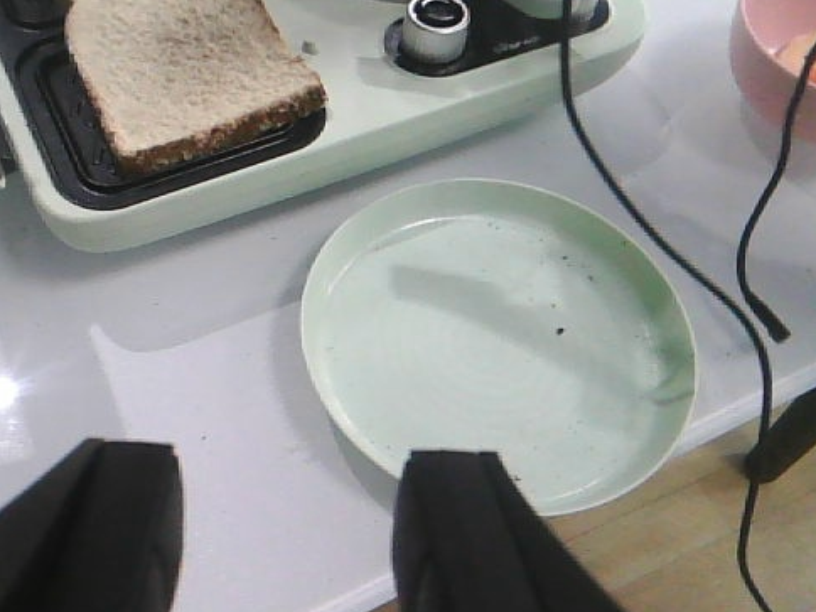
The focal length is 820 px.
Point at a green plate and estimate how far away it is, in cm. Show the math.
Pixel: (483, 314)
Edge pixels: (306, 290), (693, 390)
Span in pixels = sqrt((693 - 306)**2 + (390 - 290)**2) = 400 px
Actual span ~ 18.4 cm
Distance = focal length * actual span / span in pixels = 820 * 18.4 / 400 = 37.7 cm
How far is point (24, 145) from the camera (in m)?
0.393
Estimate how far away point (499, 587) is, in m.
0.084
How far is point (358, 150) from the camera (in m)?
0.415
